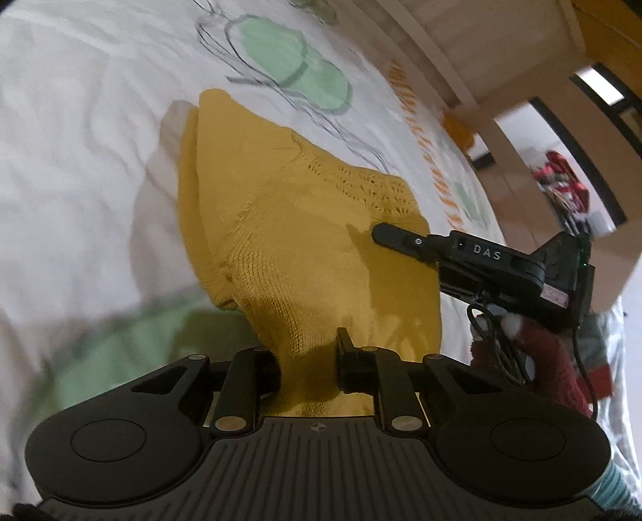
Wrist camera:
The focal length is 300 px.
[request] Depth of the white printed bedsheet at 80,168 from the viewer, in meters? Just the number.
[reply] 0.122
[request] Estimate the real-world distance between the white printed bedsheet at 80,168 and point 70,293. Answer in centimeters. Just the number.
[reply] 7.4
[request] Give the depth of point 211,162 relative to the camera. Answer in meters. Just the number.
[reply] 0.162
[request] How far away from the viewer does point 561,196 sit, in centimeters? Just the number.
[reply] 117.9
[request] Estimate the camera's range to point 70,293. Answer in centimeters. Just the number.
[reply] 10.1
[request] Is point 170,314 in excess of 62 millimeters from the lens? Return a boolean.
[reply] True
